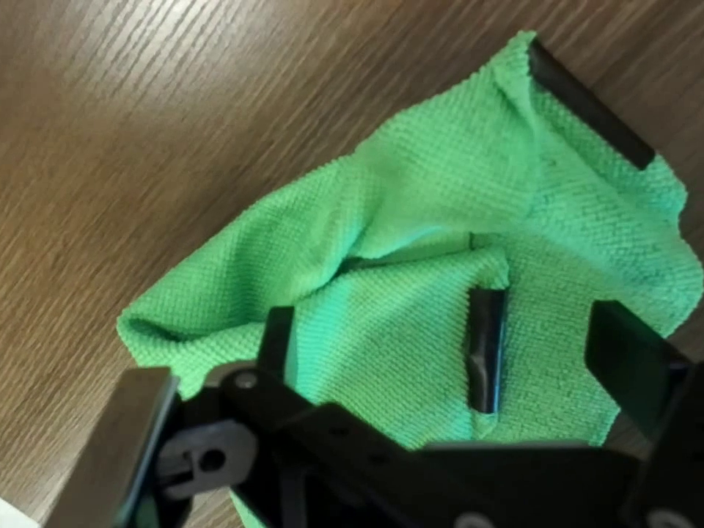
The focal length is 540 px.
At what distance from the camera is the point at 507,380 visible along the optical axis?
199 mm

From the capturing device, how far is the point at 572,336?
0.183 meters

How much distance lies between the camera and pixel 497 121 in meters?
0.151

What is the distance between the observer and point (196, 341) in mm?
174

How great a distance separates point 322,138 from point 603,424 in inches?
5.51

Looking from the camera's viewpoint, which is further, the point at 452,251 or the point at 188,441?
the point at 452,251

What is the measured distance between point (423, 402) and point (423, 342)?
0.99 inches

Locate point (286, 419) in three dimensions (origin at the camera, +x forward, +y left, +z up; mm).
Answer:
(95, 12, -27)

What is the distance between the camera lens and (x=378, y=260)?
184 millimetres

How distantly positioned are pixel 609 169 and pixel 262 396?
4.79 inches

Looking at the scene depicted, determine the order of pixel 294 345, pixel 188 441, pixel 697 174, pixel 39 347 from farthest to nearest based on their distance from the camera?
pixel 39 347
pixel 697 174
pixel 294 345
pixel 188 441

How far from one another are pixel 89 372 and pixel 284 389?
16.2 cm

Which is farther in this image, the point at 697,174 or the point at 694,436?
the point at 697,174

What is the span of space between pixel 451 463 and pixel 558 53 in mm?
127

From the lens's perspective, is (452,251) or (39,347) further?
(39,347)

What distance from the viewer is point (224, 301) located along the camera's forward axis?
187mm

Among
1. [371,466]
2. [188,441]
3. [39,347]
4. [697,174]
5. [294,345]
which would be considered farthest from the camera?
[39,347]

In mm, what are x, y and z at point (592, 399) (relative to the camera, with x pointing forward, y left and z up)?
(187, -84, -47)

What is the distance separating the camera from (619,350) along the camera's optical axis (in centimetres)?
14.3

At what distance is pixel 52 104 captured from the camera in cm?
19.1

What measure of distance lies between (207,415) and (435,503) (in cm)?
5.7

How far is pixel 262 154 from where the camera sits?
186 millimetres

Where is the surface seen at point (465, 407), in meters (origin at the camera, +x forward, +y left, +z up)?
(0.204, -0.043, -0.054)
